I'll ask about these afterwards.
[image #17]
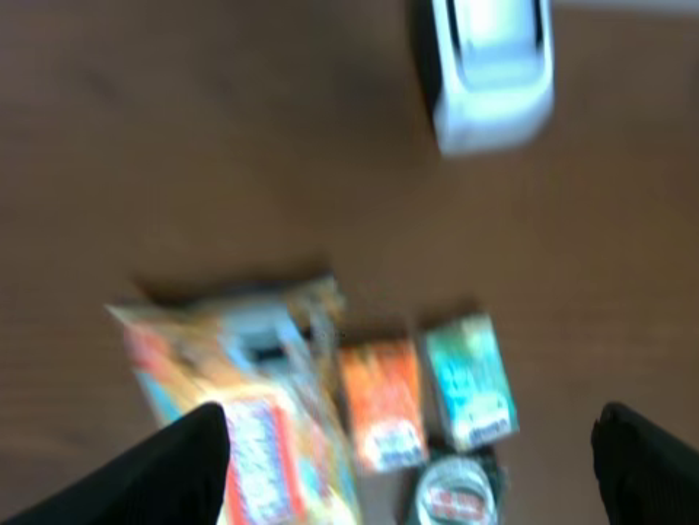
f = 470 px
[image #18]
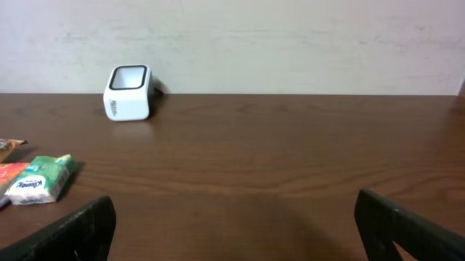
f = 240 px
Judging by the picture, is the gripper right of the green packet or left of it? Right.
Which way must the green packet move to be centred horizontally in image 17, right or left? Left.
